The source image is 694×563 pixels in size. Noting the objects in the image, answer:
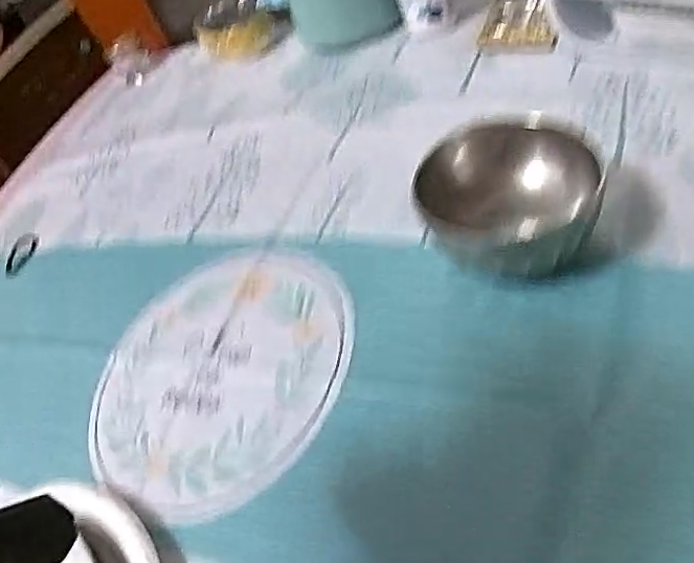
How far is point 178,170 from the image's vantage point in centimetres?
60.5

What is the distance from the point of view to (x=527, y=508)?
274mm

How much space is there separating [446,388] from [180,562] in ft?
0.58

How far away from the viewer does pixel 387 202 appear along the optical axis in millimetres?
453

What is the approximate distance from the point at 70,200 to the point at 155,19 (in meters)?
0.35

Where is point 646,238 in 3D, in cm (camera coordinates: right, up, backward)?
(17.5, 3.3, -35.5)

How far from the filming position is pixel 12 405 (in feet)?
1.59

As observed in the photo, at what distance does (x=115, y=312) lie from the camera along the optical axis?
0.50 metres

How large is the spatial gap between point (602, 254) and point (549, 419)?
11.4 cm

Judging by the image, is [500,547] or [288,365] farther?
[288,365]

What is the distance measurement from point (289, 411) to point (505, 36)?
0.41m

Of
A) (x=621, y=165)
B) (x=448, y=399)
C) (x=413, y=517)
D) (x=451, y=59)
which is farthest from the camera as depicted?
(x=451, y=59)

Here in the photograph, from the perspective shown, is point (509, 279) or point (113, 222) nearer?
point (509, 279)

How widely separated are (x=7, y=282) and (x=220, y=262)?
30.6cm

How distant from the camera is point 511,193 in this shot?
14.61 inches

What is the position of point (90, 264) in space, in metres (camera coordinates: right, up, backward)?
(-0.236, 0.029, -0.562)

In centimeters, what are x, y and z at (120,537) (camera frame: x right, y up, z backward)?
(-13.5, -13.5, -33.0)

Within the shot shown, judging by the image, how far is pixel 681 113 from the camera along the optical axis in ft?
1.39

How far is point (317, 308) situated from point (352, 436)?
100mm

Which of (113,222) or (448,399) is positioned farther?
(113,222)

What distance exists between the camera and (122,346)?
465 millimetres

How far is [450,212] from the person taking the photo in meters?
0.37

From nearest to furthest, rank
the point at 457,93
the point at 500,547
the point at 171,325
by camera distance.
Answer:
1. the point at 500,547
2. the point at 171,325
3. the point at 457,93
